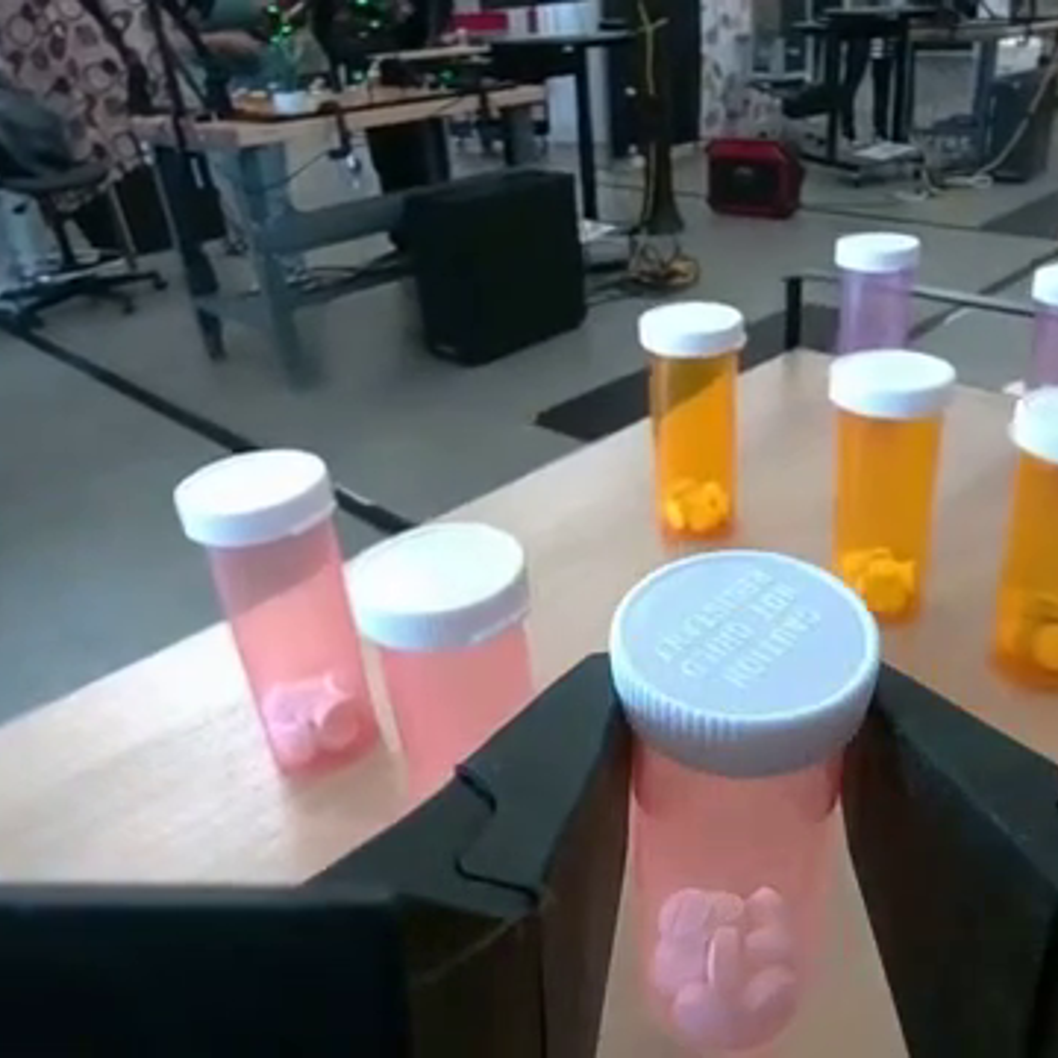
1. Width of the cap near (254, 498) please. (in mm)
26 mm
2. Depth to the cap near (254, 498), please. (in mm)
171 mm
